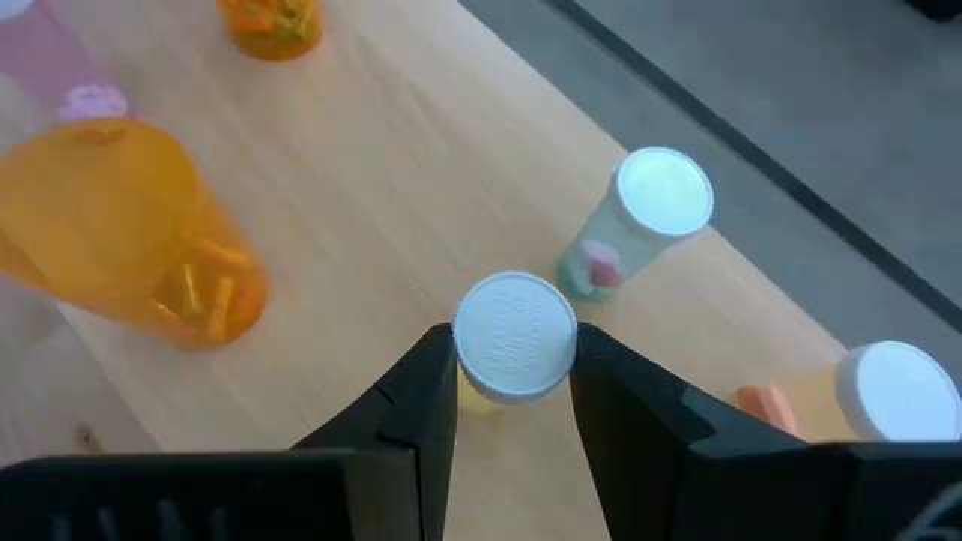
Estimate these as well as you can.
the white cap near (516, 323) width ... 2.5 centimetres
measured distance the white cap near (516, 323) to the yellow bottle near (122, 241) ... 8.7 centimetres
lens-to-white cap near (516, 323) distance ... 9.9 centimetres
